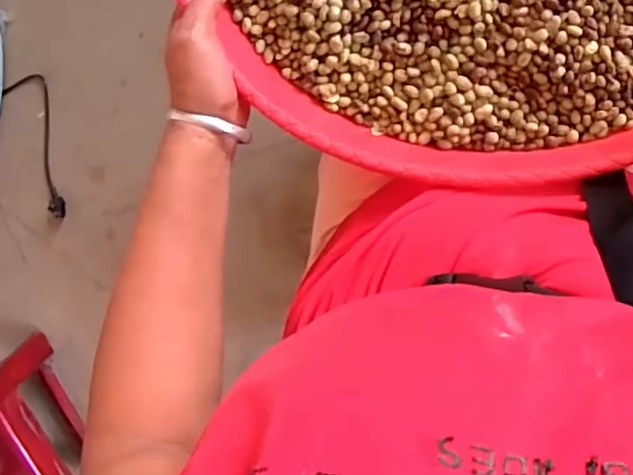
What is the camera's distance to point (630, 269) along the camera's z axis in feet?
0.940

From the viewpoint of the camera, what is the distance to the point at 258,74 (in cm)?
39.9

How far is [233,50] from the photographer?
1.306ft

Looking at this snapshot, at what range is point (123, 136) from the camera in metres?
1.019

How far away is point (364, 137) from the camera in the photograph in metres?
0.396

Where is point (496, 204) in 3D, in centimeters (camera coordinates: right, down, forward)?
(10.7, -2.0, 34.2)

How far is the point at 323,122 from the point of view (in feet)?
1.308

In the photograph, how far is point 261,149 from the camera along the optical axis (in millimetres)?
922

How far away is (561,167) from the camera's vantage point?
35.0 cm

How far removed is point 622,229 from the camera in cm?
29.9
